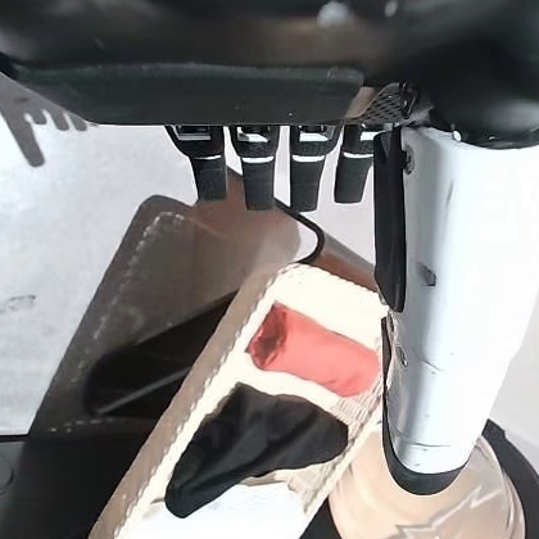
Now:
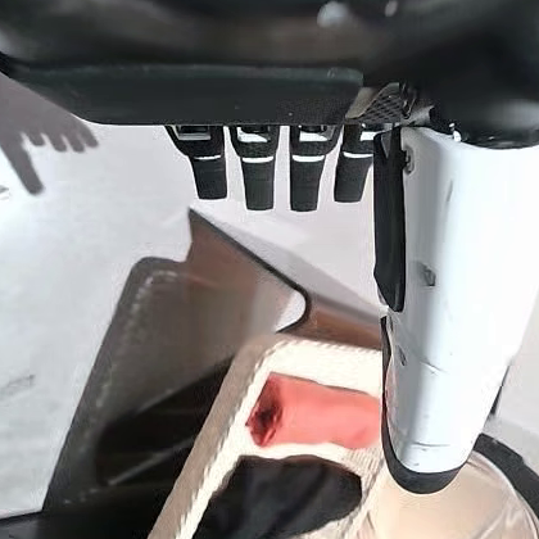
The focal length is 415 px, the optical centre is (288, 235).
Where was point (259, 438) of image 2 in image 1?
[260, 360]
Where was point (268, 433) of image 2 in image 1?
[270, 356]
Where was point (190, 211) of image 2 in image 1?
hidden
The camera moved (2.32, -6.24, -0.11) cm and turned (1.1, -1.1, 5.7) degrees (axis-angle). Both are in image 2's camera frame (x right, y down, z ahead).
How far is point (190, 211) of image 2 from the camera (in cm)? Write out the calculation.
In image 1: hidden, so can't triangulate
Estimated depth ≈ 67.5 cm
